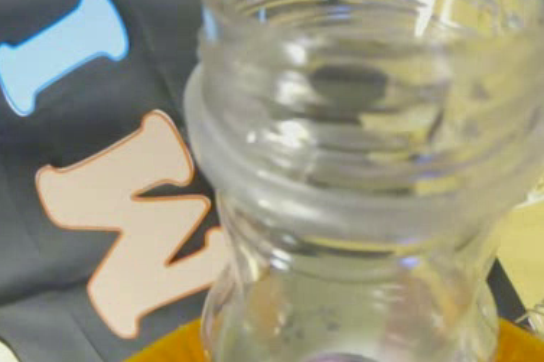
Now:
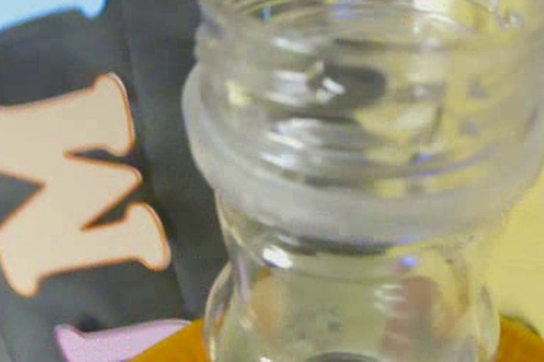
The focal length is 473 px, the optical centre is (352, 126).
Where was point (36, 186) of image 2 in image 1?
[114, 234]
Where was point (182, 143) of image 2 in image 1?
hidden
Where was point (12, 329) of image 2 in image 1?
out of view
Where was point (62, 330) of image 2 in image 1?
out of view
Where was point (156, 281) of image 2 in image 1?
hidden
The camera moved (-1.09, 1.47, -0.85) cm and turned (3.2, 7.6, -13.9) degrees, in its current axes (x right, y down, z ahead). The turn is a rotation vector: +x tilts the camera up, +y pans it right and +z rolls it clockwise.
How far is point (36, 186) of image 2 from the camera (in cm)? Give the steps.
Match in image 1: (114, 234)
Lens distortion: too large to triangulate
Estimated depth ≈ 62.9 cm
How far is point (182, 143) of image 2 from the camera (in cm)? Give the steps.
Match in image 1: hidden, so can't triangulate
Estimated depth ≈ 69.3 cm
